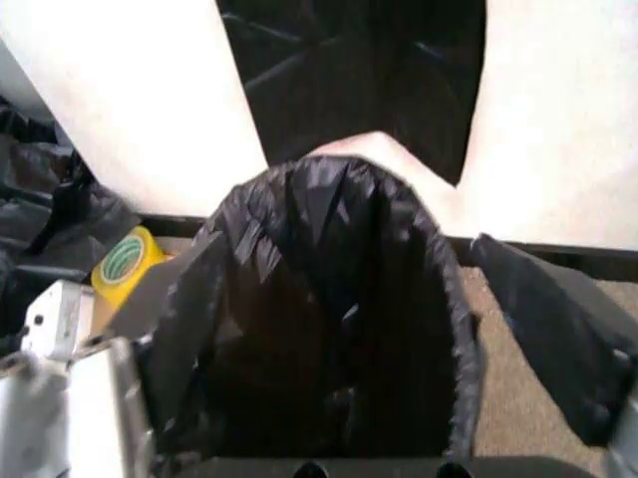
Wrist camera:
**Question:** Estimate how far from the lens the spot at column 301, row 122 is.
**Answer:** The distance between the lens and the spot at column 301, row 122 is 42.8 centimeters.

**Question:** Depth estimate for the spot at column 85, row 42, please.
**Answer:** The camera sees the spot at column 85, row 42 at a depth of 51.0 centimeters.

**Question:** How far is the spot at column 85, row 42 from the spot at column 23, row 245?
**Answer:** The spot at column 85, row 42 and the spot at column 23, row 245 sit about 34.1 centimeters from each other.

